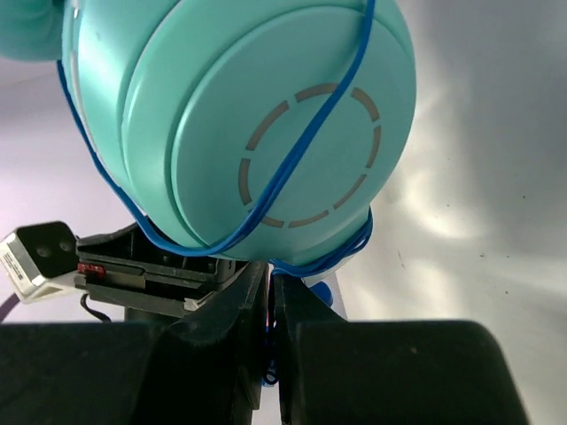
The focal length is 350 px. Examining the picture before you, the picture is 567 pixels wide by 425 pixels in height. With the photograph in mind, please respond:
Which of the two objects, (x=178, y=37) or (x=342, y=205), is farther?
(x=342, y=205)

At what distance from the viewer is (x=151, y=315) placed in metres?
0.22

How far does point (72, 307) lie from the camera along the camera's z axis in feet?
2.34

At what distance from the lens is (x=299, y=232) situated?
0.417ft

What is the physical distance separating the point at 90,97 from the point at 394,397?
0.10m

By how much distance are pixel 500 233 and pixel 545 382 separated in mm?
54

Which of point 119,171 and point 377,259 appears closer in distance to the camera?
point 119,171

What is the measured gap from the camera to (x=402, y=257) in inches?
9.33

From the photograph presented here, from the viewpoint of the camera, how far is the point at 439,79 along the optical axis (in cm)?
13.4

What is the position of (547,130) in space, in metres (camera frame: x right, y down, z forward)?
(0.069, -0.022, 0.091)

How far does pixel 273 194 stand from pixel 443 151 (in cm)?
8.4

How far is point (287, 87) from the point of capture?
0.302ft

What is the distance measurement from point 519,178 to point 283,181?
73 mm

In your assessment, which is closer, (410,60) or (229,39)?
(229,39)

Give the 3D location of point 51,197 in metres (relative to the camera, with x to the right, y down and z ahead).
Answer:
(-0.523, -0.041, 0.776)

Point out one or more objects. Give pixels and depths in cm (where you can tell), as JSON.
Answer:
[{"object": "teal cup", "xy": [177, 115], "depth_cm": 8.5}, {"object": "blue cable", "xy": [312, 131]}]

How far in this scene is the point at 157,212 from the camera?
0.346 feet

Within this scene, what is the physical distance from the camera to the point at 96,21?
8.4cm
